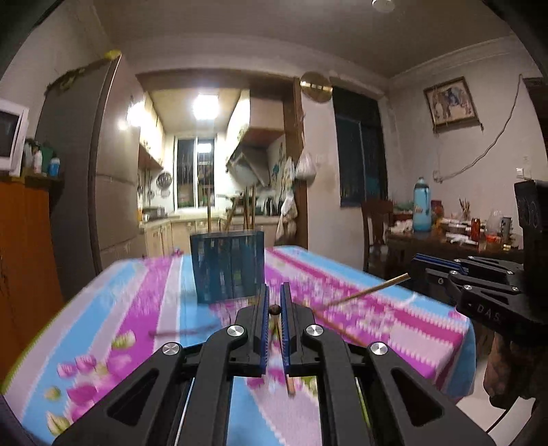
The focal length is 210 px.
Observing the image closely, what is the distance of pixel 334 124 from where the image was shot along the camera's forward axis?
175.6cm

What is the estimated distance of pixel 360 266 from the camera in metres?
2.025

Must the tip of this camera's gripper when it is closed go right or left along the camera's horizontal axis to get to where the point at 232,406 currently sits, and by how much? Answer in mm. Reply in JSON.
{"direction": "left", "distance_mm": 41}

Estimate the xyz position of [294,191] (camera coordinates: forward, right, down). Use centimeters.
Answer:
(177.4, 18.4, -36.1)

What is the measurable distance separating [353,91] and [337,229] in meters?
1.662

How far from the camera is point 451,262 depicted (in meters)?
0.138

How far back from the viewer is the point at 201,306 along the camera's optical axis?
14.94 inches

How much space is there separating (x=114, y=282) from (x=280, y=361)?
19.86 inches

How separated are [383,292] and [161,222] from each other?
2.549 m

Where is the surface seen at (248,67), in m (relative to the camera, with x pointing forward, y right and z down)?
(1.423, -0.213, -1.453)

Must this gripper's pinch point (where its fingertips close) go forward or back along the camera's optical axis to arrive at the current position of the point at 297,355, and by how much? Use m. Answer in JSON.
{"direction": "back", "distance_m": 0.062}

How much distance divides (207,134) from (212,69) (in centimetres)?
227.4

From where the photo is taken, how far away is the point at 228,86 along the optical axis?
5.201 ft

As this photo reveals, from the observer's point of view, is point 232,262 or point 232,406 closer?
point 232,406

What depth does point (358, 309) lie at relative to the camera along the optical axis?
348mm

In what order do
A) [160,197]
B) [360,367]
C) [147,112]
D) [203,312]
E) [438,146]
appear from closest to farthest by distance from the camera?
1. [360,367]
2. [203,312]
3. [438,146]
4. [147,112]
5. [160,197]

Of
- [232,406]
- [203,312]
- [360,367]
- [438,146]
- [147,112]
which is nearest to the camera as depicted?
[360,367]

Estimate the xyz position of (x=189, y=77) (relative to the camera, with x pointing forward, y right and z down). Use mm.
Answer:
(1320, -704, -1324)

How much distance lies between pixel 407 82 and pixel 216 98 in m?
2.403

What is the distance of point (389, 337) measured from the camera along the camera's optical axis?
0.826ft

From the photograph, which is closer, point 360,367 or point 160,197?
point 360,367

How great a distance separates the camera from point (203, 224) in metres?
3.132

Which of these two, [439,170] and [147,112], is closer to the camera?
[439,170]

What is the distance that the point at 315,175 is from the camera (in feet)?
5.674

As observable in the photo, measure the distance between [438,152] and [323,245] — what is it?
159.8 centimetres

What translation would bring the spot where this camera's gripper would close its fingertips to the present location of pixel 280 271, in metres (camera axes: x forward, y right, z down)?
(0.461, 0.021, 0.073)

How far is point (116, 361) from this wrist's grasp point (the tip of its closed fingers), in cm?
25.7
